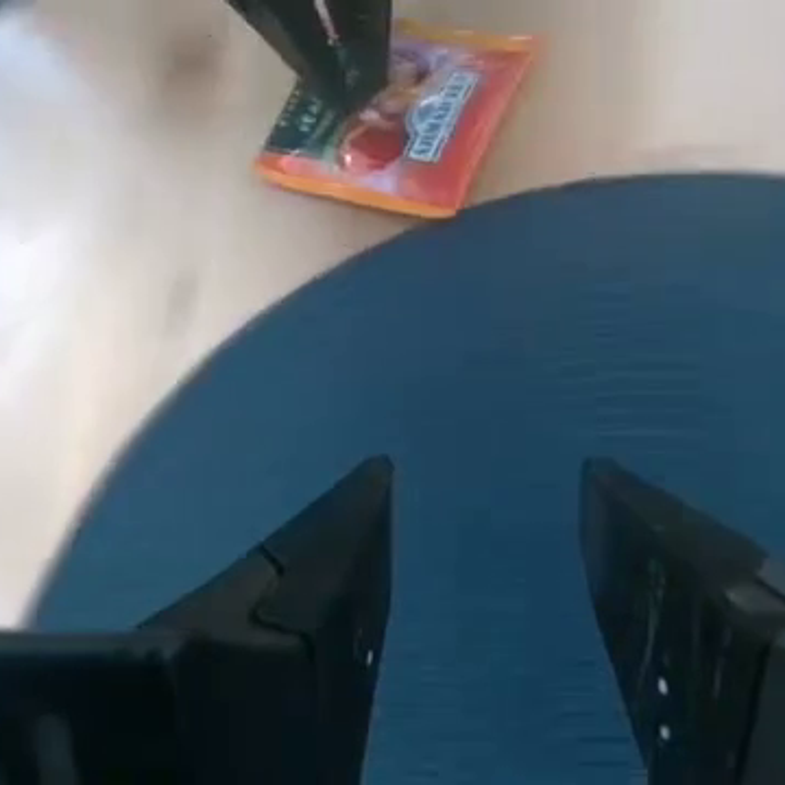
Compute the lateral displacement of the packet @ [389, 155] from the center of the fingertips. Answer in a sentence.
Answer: The left/right displacement of the packet @ [389, 155] relative to the tool tip is 2.1cm left.
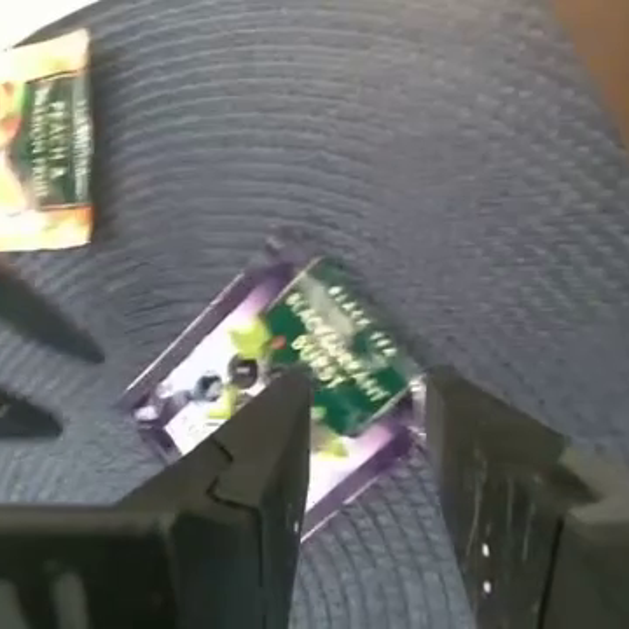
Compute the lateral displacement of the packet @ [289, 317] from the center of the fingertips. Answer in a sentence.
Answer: The left/right displacement of the packet @ [289, 317] relative to the tool tip is 1.7cm left.
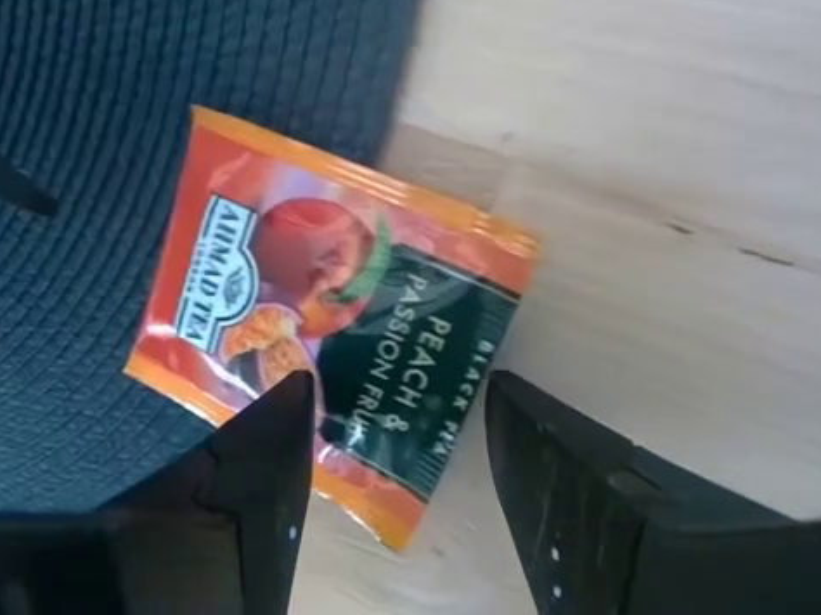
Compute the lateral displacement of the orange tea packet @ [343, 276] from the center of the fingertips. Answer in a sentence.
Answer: The left/right displacement of the orange tea packet @ [343, 276] relative to the tool tip is 1.3cm left.
